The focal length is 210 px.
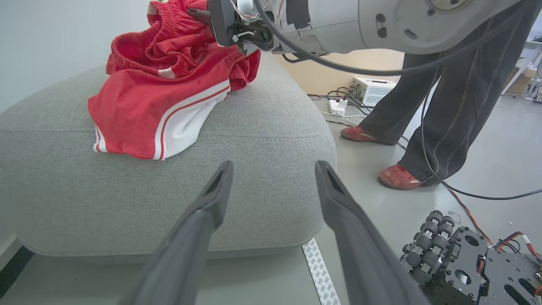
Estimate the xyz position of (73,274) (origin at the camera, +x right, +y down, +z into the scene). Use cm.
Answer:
(-42.5, 27.8, 42.4)

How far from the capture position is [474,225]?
2.030 feet

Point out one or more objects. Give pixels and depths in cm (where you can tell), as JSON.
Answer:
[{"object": "white box", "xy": [372, 88], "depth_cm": 161.0}, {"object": "clothing", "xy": [161, 98], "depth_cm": 26.9}, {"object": "grey seat", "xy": [253, 127], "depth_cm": 32.2}, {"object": "taped strip", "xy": [320, 271]}]

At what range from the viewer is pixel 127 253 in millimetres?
377

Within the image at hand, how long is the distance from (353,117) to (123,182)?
4.611 feet

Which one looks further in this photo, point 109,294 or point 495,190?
point 495,190

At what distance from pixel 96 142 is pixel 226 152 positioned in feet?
0.656

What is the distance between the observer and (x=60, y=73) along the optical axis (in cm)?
50.7

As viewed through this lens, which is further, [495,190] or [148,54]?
[495,190]

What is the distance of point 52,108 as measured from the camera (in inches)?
12.80

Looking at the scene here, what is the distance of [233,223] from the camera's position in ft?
1.172

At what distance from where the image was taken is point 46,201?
1.056 feet

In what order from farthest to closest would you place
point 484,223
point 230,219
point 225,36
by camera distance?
1. point 484,223
2. point 230,219
3. point 225,36

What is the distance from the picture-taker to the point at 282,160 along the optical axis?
12.73 inches

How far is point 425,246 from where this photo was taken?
33.3 cm

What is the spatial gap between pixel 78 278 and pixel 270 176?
1.577 ft

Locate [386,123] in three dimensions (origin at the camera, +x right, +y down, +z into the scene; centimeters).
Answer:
(56.4, -10.9, 99.0)

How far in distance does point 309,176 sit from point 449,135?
63.2 centimetres
